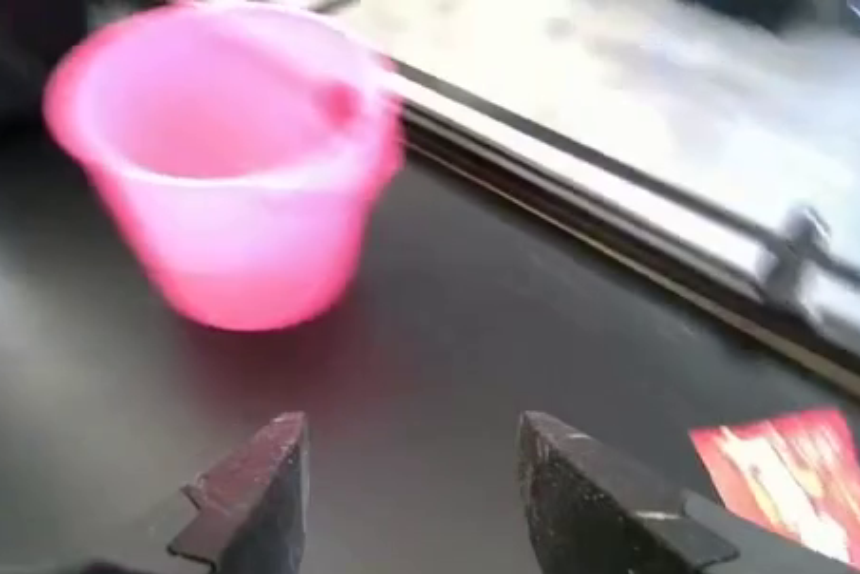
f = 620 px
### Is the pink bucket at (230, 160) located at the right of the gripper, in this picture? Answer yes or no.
no

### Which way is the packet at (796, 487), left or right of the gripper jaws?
right

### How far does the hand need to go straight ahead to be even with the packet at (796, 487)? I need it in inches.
~6.1 inches

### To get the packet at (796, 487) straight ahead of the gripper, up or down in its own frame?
down

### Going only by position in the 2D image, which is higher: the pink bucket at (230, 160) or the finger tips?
the pink bucket at (230, 160)

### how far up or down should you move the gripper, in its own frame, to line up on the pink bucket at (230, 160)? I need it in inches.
1.0 inches up

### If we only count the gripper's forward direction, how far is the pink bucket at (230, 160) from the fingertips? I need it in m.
~0.284 metres

